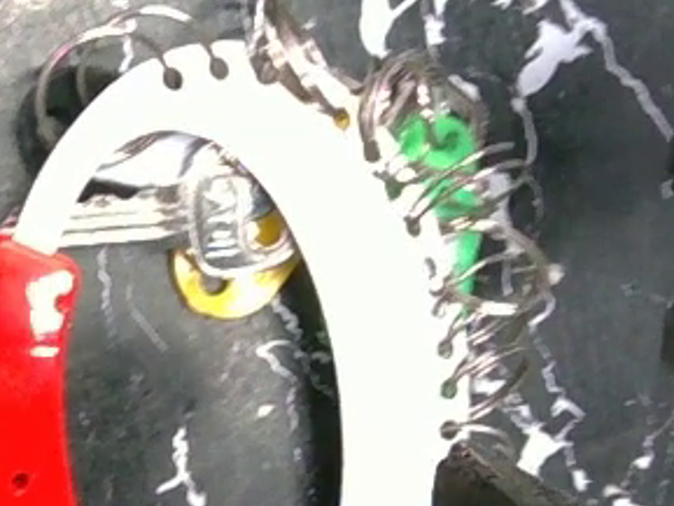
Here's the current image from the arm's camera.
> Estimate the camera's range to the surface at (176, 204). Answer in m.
0.177 metres.
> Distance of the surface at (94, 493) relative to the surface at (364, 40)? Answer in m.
0.099 metres.
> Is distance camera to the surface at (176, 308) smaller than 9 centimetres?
Nope.
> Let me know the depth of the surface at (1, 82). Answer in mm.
165 millimetres.
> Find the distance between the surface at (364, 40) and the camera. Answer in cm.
19.9 centimetres.
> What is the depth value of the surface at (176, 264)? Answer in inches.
7.1 inches.
